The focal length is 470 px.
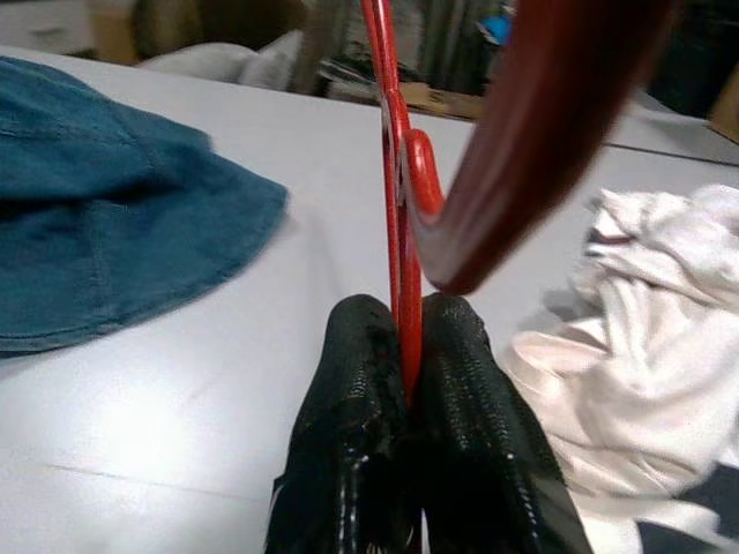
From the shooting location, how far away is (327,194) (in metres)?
0.430

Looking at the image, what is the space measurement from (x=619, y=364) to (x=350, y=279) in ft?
0.564

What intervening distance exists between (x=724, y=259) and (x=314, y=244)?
0.278 m

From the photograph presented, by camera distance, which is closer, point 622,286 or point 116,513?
point 116,513

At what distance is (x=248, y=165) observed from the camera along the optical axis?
458mm

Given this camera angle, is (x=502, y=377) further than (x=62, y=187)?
No

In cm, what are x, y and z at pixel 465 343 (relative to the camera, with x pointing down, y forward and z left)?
(1.1, 7.1, -1.5)

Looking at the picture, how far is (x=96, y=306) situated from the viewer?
0.824 feet

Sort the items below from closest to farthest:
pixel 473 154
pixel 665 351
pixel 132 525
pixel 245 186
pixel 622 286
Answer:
pixel 473 154 → pixel 132 525 → pixel 665 351 → pixel 622 286 → pixel 245 186

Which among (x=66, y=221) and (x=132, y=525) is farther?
(x=66, y=221)

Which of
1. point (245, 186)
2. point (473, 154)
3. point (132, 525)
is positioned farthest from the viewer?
point (245, 186)

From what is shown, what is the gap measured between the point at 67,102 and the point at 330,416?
0.371 metres

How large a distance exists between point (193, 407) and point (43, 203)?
18.6 cm

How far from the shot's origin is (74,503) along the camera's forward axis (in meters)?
0.180

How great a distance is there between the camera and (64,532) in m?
0.171

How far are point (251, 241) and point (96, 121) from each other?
14.0cm

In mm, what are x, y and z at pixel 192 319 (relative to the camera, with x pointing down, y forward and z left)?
(26, 271, 102)

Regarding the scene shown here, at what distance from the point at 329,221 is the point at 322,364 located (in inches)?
12.81

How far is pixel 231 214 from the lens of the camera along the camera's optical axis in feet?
1.109

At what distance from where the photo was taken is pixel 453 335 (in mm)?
72

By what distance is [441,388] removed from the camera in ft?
0.212

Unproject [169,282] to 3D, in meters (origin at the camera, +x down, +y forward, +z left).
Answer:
(0.005, 0.279, 0.119)

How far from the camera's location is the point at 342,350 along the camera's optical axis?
0.231 ft
